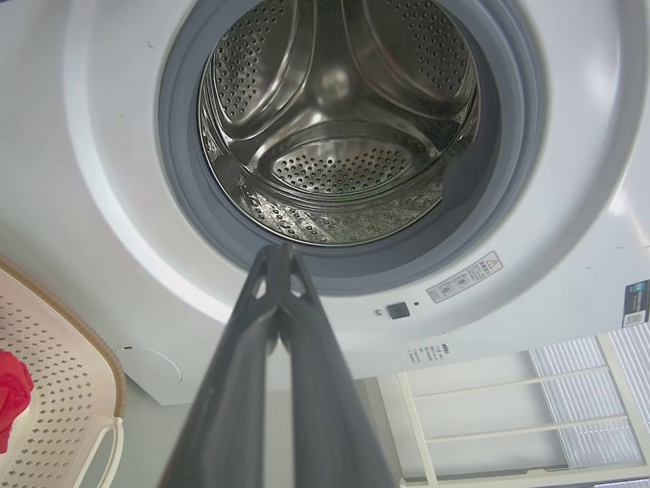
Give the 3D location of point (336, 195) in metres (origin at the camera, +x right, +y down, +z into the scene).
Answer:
(0.026, -0.113, 0.783)

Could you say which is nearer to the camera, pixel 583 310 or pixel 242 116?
pixel 583 310

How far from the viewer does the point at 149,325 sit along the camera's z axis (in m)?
0.44

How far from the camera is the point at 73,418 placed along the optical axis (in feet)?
1.25

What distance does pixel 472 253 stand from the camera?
1.220 ft

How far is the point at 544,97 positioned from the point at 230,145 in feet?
1.88

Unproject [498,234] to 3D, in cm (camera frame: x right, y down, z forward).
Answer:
(17.5, -1.0, 35.6)

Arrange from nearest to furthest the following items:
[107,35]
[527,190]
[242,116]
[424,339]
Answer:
[107,35] → [527,190] → [424,339] → [242,116]

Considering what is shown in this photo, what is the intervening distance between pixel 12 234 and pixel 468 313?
1.834 feet

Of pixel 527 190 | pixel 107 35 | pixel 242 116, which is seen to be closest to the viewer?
pixel 107 35

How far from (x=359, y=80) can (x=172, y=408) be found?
727 millimetres

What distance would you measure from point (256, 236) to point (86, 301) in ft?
0.84

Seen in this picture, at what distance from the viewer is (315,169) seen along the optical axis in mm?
744

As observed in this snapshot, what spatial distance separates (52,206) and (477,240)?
0.46 metres

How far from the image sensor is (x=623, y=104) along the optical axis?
27.4 cm

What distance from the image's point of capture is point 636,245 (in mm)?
340

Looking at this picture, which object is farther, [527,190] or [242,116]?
[242,116]

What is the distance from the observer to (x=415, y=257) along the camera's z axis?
383mm

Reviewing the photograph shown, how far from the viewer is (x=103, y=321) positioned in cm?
44.3

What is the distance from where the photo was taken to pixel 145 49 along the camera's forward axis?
263mm

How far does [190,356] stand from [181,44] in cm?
40.5

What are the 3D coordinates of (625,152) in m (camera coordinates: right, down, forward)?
(0.248, -0.076, 0.290)

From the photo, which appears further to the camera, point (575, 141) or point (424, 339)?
point (424, 339)
